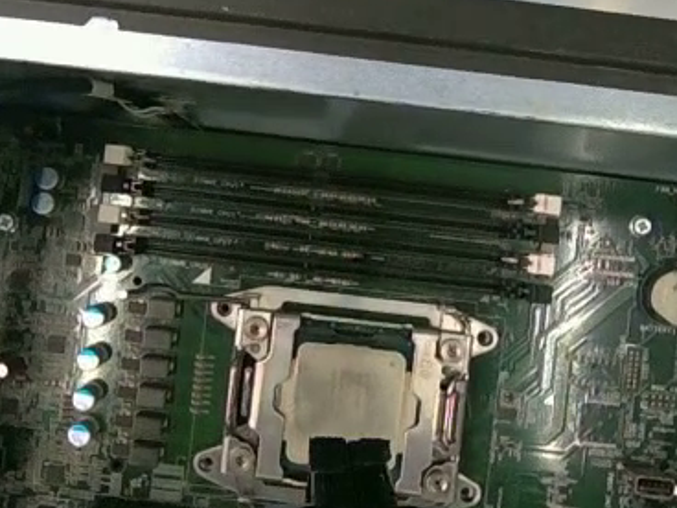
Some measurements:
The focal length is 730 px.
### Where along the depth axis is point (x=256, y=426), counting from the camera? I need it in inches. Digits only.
10.2

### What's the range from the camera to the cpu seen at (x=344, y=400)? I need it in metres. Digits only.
0.259

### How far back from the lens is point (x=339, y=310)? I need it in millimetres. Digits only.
263

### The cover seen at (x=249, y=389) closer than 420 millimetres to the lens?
yes

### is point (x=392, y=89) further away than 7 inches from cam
no

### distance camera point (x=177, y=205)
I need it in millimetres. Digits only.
258

